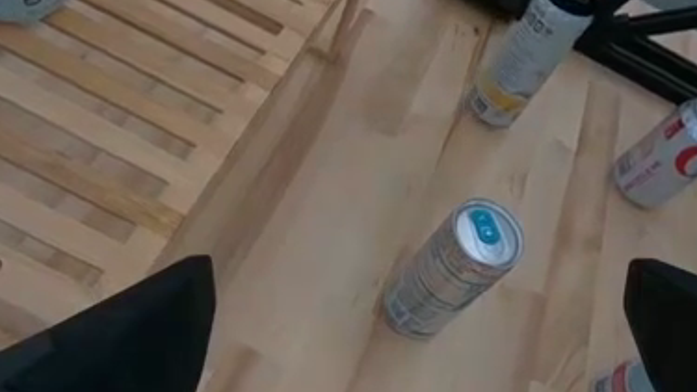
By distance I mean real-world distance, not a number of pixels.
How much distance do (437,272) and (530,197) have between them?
23.0 centimetres

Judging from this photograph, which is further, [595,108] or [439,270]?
[595,108]

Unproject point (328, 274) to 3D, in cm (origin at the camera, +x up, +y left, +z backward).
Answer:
(-6.3, 1.6, -48.8)

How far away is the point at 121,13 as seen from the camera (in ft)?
1.140

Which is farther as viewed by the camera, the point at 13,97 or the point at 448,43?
the point at 448,43

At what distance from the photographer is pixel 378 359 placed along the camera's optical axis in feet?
1.517

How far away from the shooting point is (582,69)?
727 millimetres

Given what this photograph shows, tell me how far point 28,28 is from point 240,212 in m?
0.212

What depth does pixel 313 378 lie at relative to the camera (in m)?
0.442

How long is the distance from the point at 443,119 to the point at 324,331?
26.2 cm

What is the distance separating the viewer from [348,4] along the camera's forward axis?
1.805 feet

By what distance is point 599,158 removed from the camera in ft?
2.134

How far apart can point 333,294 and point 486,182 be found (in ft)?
0.665

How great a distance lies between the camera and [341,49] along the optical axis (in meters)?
0.621

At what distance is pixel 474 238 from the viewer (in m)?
0.380

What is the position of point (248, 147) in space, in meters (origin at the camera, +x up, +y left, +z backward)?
(0.042, 0.086, -0.526)

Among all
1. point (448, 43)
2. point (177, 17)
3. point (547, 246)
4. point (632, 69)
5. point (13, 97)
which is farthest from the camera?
point (632, 69)

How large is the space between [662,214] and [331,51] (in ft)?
1.297

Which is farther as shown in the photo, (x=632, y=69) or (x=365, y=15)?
(x=632, y=69)

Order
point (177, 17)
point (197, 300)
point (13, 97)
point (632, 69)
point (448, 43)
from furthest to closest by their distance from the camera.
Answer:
point (632, 69), point (448, 43), point (177, 17), point (13, 97), point (197, 300)

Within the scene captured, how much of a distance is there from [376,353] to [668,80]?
0.544 metres

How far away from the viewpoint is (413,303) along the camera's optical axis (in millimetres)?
443

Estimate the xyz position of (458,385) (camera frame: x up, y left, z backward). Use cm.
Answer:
(-14.9, -8.7, -47.0)
